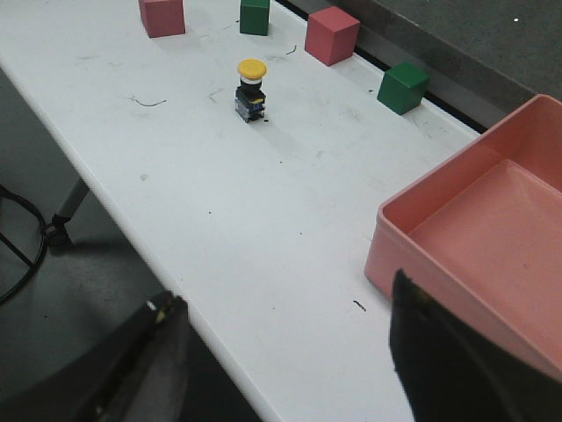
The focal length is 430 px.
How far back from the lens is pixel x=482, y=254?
49.1 cm
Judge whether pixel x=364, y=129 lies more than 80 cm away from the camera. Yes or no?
no
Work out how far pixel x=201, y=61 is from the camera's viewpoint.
68.7 cm
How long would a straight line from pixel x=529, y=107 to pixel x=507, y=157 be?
8.5 cm
